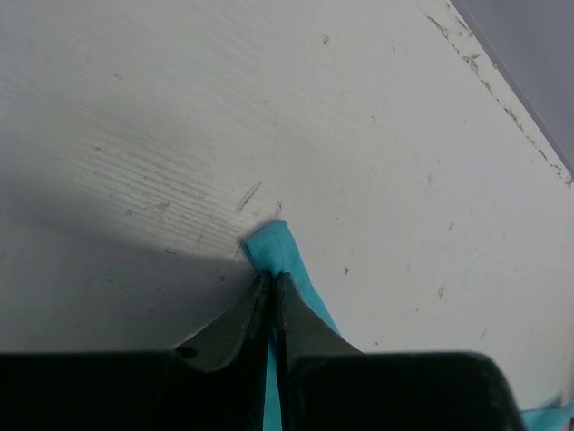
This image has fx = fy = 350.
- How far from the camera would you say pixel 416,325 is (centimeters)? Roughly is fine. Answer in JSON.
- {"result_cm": 23}
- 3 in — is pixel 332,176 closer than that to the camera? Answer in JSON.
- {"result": false}
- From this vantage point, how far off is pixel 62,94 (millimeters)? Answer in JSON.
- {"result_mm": 103}
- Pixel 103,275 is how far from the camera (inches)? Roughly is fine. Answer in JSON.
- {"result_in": 5}
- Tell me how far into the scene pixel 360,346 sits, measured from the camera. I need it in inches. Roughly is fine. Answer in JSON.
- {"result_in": 8}
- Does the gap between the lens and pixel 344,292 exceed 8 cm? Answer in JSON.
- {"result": true}
